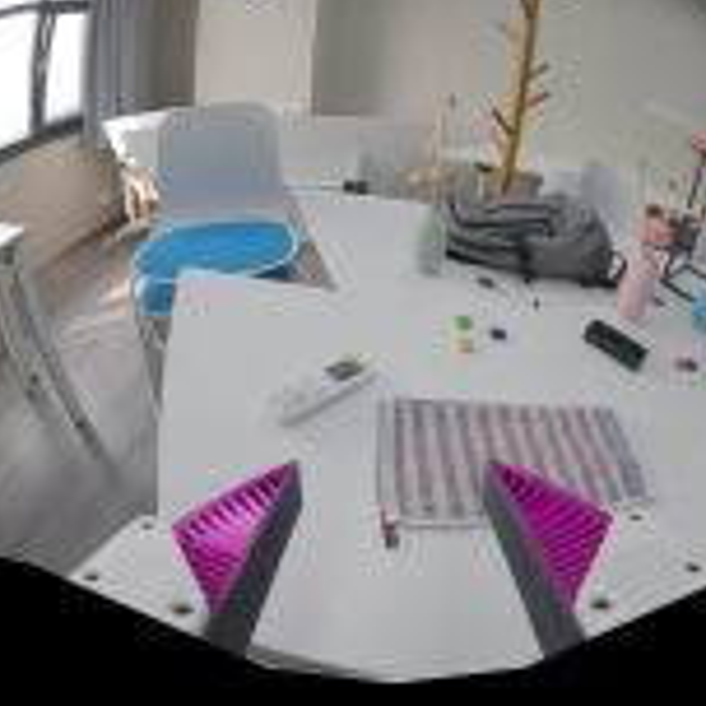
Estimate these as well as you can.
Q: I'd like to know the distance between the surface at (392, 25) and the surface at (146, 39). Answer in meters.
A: 1.87 meters.
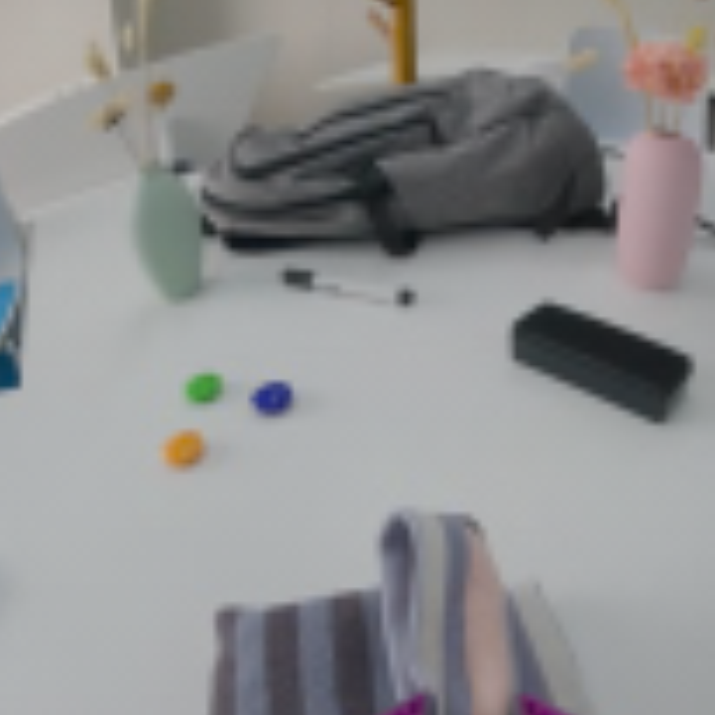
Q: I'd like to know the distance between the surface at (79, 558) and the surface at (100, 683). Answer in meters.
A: 0.10 meters.
